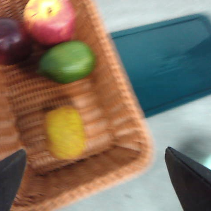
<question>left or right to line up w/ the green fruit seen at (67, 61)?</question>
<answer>left</answer>
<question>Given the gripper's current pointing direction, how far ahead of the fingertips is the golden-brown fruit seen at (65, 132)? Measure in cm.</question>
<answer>11.5 cm</answer>
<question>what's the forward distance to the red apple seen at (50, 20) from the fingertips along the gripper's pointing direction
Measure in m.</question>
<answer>0.181 m</answer>
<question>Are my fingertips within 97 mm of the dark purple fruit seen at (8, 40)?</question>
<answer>no</answer>
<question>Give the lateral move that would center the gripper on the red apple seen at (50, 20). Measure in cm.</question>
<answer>6.2 cm to the left</answer>
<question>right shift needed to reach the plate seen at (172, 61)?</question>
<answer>yes</answer>
